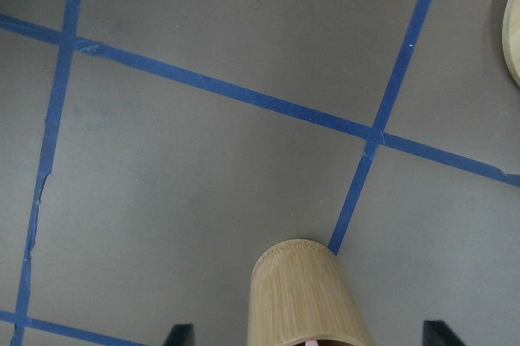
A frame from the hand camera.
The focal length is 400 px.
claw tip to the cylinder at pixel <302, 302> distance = 8.4 cm
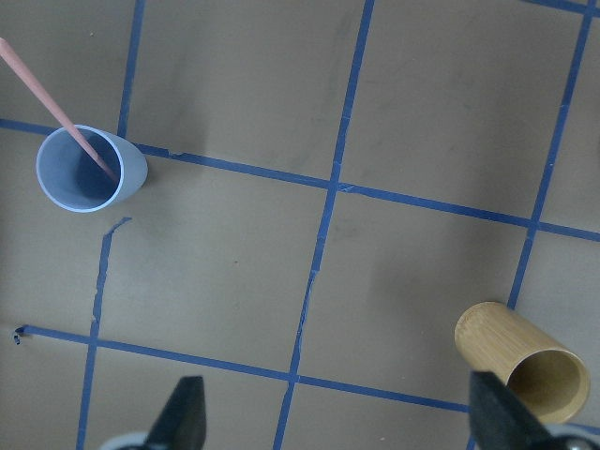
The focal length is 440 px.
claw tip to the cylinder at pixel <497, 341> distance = 33.4 cm
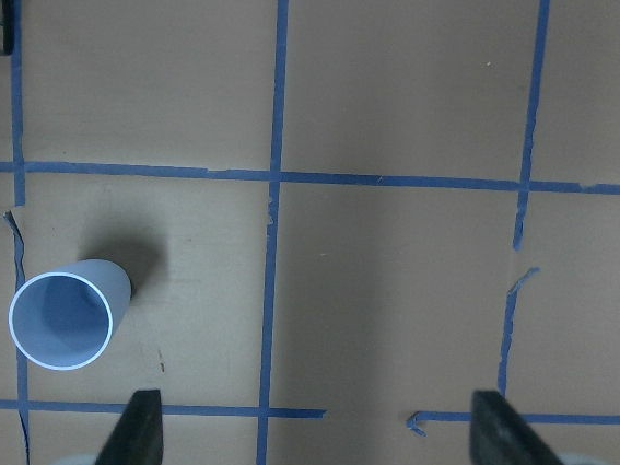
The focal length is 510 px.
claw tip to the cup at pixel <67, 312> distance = 36.3 cm
